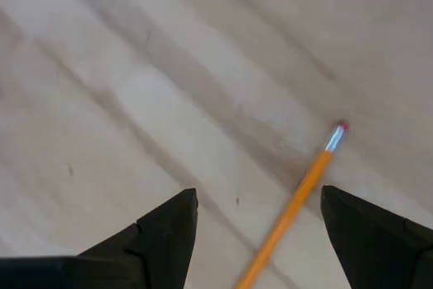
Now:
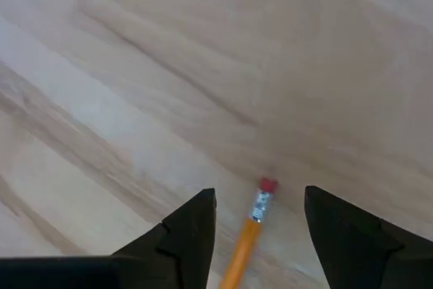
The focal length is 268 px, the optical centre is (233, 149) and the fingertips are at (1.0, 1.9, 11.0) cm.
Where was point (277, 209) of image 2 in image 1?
[346, 148]
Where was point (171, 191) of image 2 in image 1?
[261, 122]
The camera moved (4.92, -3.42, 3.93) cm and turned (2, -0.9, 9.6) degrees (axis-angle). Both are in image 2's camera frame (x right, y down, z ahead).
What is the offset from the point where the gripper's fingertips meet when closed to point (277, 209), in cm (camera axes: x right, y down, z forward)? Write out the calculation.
In image 1: (346, 148)
Lens distortion: small
With the camera's turn undone = (346, 148) rotated by (-2, 0.9, -9.6) degrees = (350, 138)
Disparity in x = 350 - 277 = 73 px
Pixels from centre = 350 - 233 = 117 px
Depth = (focal length × move right - pixels from centre × move ahead) / disparity = (268 × 4.92 - 117 × 3.93) / 73 = (1318.56 - 459.81) / 73 = 858.75 / 73 = 11.8 cm
Right of the camera = (x - centre x) × depth / focal length = (277 - 233) × 11.8 / 268 = 1.9 cm
Down from the camera = (y - centre y) × depth / focal length = (209 - 149) × 11.8 / 268 = 2.6 cm
Offset = (right, down, depth) - fingertips = (1.9, 2.6, 11.8) - (1.0, 1.9, 11.0) = (0.9, 0.7, 0.8) cm
Between the fingers? maybe
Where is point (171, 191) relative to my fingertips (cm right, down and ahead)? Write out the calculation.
In image 1: (261, 122)
Lens distortion: small
With the camera's turn undone = (261, 122) rotated by (-2, 0.9, -9.6) degrees = (261, 127)
Disparity in x = 261 - 171 = 90 px
Pixels from centre = 261 - 233 = 28 px
Depth = (focal length × move right - pixels from centre × move ahead) / disparity = (268 × 4.92 - 28 × 3.93) / 90 = (1318.56 - 110.04) / 90 = 1208.52 / 90 = 13.4 cm
Right of the camera = (x - centre x) × depth / focal length = (171 - 233) × 13.4 / 268 = -3.1 cm
Down from the camera = (y - centre y) × depth / focal length = (191 - 149) × 13.4 / 268 = 2.1 cm
Offset = (right, down, depth) - fingertips = (-3.1, 2.1, 13.4) - (1.0, 1.9, 11.0) = (-4.1, 0.2, 2.4) cm
Between the fingers? no
